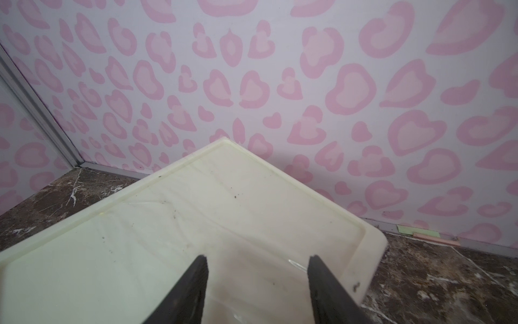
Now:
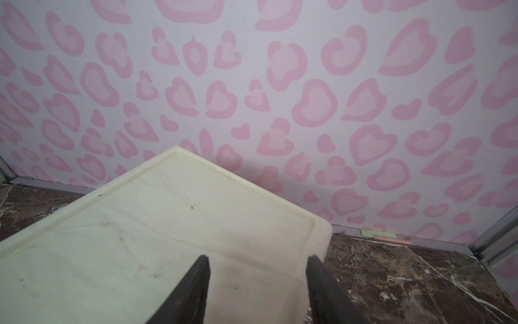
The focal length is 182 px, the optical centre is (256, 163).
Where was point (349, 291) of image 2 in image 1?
[381, 285]
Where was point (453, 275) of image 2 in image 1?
[512, 283]
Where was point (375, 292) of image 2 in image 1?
[412, 290]
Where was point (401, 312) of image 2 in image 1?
[443, 314]
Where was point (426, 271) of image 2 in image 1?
[477, 276]
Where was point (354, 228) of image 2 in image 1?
[390, 224]
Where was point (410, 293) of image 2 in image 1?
[454, 295]
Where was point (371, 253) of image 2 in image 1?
[408, 250]
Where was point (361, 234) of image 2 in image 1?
[398, 230]
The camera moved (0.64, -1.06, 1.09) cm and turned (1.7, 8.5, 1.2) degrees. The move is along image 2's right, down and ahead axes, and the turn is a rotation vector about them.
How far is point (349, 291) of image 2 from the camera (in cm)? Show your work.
Same point in image 1: (381, 285)
Lens distortion: small, but non-square pixels can throw off triangulation
Depth by eye ≈ 30.9 cm
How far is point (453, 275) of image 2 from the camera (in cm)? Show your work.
Same point in image 1: (512, 283)
Lens distortion: small, but non-square pixels can throw off triangulation
Depth by eye ≈ 33.5 cm
